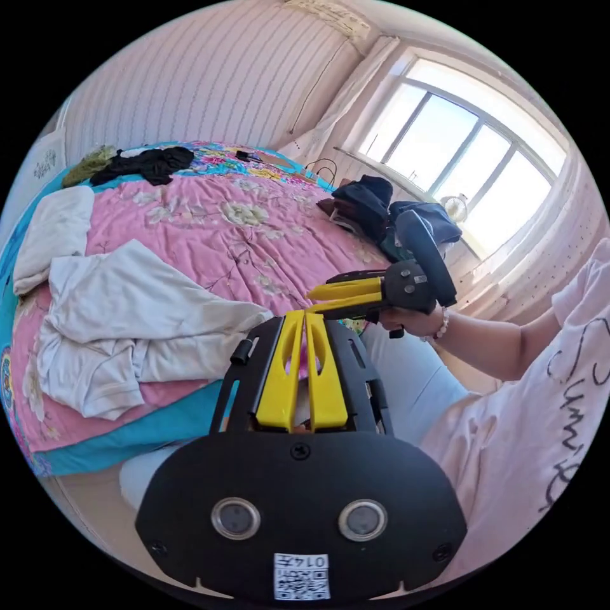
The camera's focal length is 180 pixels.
sensor-to-point <194, 233> distance	44.4 cm.
sensor-to-point <356, 382> distance	7.4 cm.
sensor-to-point <361, 158> distance	175.0 cm.
sensor-to-point <250, 384> distance	7.1 cm.
sensor-to-point <166, 192> distance	48.6 cm.
